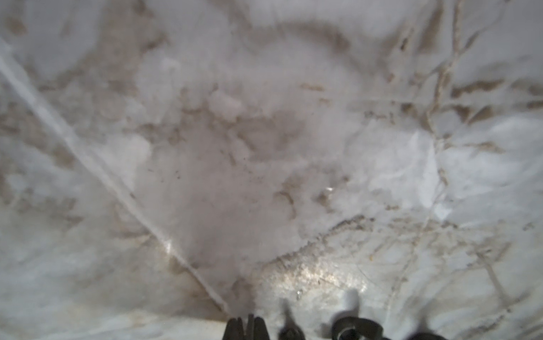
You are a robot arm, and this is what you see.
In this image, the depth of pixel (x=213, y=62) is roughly 8 centimetres.
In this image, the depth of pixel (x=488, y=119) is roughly 9 centimetres.
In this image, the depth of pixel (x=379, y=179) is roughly 9 centimetres.
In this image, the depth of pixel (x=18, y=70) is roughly 7 centimetres.
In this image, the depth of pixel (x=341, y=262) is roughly 9 centimetres.
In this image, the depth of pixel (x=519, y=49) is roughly 9 centimetres.
